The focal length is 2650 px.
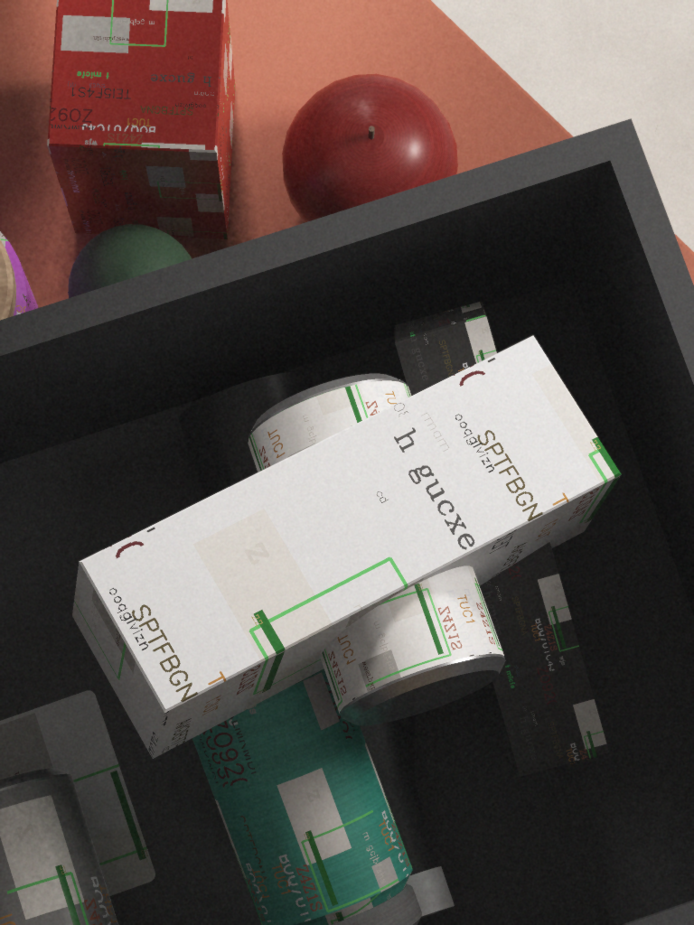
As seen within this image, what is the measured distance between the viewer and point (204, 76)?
1070 millimetres

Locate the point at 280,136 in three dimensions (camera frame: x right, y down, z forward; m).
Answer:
(-0.030, -0.147, 1.194)

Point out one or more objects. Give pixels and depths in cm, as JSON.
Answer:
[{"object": "box", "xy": [337, 541], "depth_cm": 97.8}]

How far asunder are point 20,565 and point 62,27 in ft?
0.77

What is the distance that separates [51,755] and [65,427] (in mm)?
140

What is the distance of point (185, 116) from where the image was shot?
42.00 inches

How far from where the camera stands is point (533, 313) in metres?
1.18

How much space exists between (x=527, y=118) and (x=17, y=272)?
253mm

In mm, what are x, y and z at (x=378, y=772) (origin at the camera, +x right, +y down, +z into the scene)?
(13, 127, 1085)

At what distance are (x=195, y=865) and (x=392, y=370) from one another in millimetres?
232

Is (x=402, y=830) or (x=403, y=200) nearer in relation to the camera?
(x=403, y=200)

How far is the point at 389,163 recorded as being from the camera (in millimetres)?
1120

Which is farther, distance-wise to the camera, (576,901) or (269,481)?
(576,901)

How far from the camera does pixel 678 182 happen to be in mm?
1827

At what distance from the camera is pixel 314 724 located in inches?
40.48

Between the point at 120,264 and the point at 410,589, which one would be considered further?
the point at 120,264

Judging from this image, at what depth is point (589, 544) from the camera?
1.15 metres

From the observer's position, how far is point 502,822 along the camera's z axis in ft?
3.71
